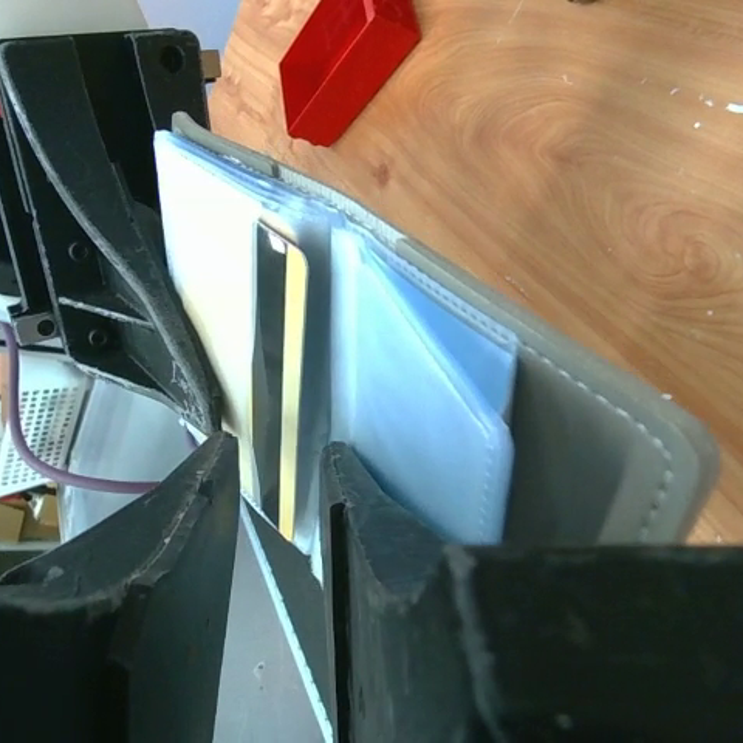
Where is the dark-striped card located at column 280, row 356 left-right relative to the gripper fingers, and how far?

Right 0.1 centimetres

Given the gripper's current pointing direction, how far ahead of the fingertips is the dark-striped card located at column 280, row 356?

1.1 centimetres

